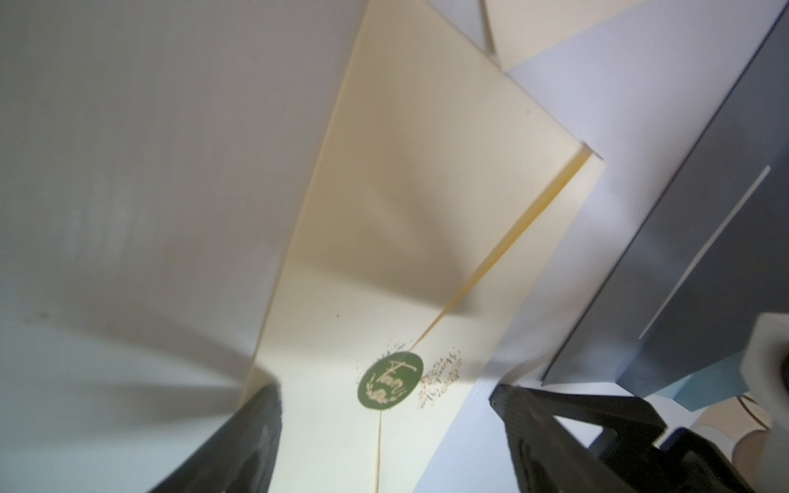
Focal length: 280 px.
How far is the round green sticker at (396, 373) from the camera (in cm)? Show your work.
Real span ≈ 3.1 cm
Edges: (364, 406), (416, 354)
Span in pixels = sqrt((416 - 364)^2 + (406 - 354)^2) = 74 px
Distance from the camera = focal length * real span / span in pixels = 280 * 3.1 / 74 = 11.7 cm
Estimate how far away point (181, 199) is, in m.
0.07
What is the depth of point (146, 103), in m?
0.06
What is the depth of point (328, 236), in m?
0.08
